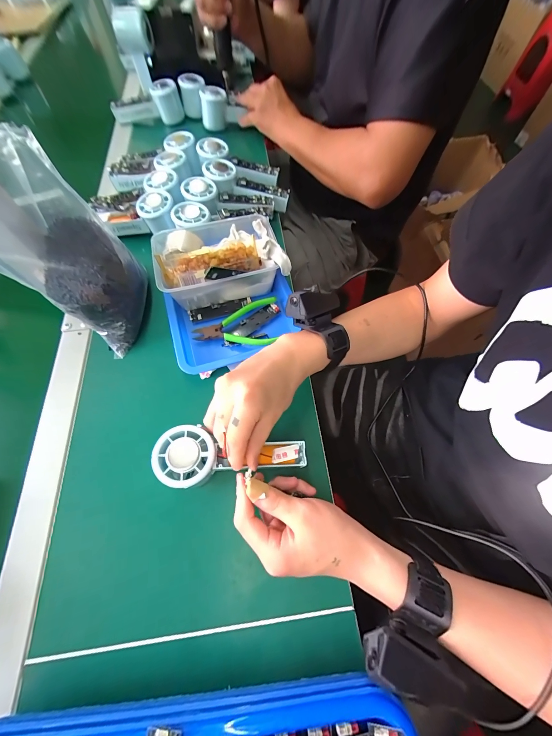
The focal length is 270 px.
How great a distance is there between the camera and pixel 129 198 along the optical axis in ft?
1.501

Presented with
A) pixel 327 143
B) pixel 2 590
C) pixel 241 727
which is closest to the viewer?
pixel 241 727

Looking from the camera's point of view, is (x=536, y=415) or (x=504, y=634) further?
(x=536, y=415)

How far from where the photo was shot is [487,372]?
0.847ft

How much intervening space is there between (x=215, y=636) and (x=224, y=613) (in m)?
0.017

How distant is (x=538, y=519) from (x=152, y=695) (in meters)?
0.366

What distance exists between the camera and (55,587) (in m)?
0.280

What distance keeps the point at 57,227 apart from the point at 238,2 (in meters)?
0.606

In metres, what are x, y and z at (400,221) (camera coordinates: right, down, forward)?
(0.320, -0.377, 0.696)

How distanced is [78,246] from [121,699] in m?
0.429

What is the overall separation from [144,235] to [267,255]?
0.251 meters

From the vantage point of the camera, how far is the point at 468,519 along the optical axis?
286 mm

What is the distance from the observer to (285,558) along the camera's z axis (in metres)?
0.221

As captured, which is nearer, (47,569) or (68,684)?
(68,684)

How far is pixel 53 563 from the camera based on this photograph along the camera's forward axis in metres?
0.293

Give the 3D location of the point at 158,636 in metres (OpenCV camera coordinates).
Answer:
(-0.108, 0.247, 0.249)

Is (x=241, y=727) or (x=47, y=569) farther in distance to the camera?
(x=47, y=569)

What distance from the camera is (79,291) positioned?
307 mm

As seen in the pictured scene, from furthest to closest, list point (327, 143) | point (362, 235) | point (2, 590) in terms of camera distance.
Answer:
point (362, 235)
point (327, 143)
point (2, 590)

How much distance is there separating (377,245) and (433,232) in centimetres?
37.1

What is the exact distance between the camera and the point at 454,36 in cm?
34.1

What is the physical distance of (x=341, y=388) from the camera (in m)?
0.417

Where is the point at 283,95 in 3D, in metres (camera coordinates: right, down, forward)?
(0.015, -0.557, 0.553)
